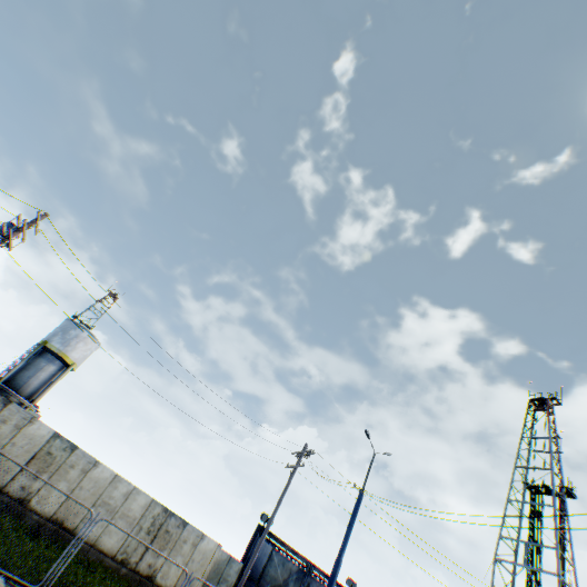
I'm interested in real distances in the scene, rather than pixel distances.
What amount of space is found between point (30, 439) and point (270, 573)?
18.8 meters

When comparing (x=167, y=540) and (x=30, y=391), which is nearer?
(x=167, y=540)

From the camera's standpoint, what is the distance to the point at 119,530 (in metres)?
17.9

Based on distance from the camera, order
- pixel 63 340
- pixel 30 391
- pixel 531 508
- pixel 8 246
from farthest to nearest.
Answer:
pixel 531 508, pixel 63 340, pixel 30 391, pixel 8 246

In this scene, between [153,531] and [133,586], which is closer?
[133,586]

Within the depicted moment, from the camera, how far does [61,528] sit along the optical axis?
54.4 feet

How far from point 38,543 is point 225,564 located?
13865 mm

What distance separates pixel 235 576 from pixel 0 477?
16002mm

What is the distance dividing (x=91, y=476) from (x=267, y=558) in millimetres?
14703

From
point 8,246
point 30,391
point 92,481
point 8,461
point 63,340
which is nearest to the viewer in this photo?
point 8,246

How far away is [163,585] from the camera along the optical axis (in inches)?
721

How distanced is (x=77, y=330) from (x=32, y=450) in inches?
791

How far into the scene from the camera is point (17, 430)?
16.7 meters

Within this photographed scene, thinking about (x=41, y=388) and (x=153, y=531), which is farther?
(x=41, y=388)

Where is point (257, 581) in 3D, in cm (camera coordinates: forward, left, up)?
(2425, 245, -1991)

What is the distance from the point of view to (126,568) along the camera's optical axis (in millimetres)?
17550

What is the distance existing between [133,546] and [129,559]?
56 centimetres

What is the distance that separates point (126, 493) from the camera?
18482mm

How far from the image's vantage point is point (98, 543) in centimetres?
1724

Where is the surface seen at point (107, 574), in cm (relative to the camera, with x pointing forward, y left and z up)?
(1596, 833, -1264)

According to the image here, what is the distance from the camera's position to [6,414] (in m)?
16.6

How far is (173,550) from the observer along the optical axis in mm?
19009

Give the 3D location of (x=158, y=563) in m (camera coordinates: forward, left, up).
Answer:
(18.44, 6.99, -14.06)
